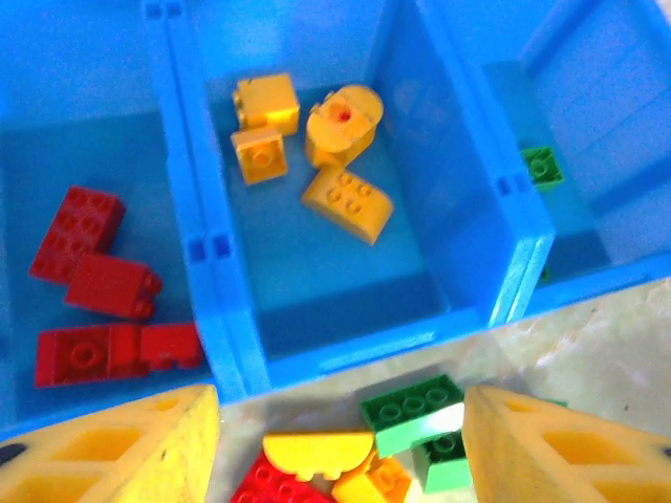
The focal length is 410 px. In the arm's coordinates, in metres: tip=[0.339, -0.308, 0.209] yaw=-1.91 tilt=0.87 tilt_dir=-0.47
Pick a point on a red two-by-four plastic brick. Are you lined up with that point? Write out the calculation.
Red two-by-four plastic brick: at (96, 353)
Going straight down, the gripper lands at: (298, 392)
Error right in the image ≈ -0.121 m
Error up in the image ≈ 0.020 m
Image right, in the arm's axes = (cos(yaw), sin(yaw)) = (cos(-1.91), sin(-1.91)) = (-0.333, -0.943)
Image up, in the arm's axes = (-sin(yaw), cos(yaw)) = (0.943, -0.333)
Move = error right × image right + error up × image up = -0.121 × (-0.333, -0.943) + 0.020 × (0.943, -0.333) = (0.059, 0.107) m
New position = tip + move = (0.339, -0.308) + (0.059, 0.107) = (0.398, -0.201) m
Length of the move = √(0.059² + 0.107²) = 0.122 m
Lined up (within 0.02 m)? 0.122 ≥ 0.02, so no
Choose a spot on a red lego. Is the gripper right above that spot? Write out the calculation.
Red lego: at (87, 220)
Going straight down, the gripper lands at: (298, 392)
Error right in the image ≈ -0.143 m
Error up in the image ≈ 0.103 m
Image right, in the arm's axes = (cos(yaw), sin(yaw)) = (cos(-1.91), sin(-1.91)) = (-0.333, -0.943)
Image up, in the arm's axes = (-sin(yaw), cos(yaw)) = (0.943, -0.333)
Move = error right × image right + error up × image up = -0.143 × (-0.333, -0.943) + 0.103 × (0.943, -0.333) = (0.145, 0.101) m
New position = tip + move = (0.339, -0.308) + (0.145, 0.101) = (0.484, -0.207) m
Length of the move = √(0.145² + 0.101²) = 0.177 m
Lined up (within 0.02 m)? 0.177 ≥ 0.02, so no
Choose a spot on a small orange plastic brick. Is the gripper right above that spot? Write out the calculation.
Small orange plastic brick: at (339, 194)
Going straight down, the gripper lands at: (298, 392)
Error right in the image ≈ 0.021 m
Error up in the image ≈ 0.133 m
Image right, in the arm's axes = (cos(yaw), sin(yaw)) = (cos(-1.91), sin(-1.91)) = (-0.333, -0.943)
Image up, in the arm's axes = (-sin(yaw), cos(yaw)) = (0.943, -0.333)
Move = error right × image right + error up × image up = 0.021 × (-0.333, -0.943) + 0.133 × (0.943, -0.333) = (0.118, -0.064) m
New position = tip + move = (0.339, -0.308) + (0.118, -0.064) = (0.457, -0.372) m
Length of the move = √(0.118² + (-0.064)²) = 0.134 m
Lined up (within 0.02 m)? 0.134 ≥ 0.02, so no
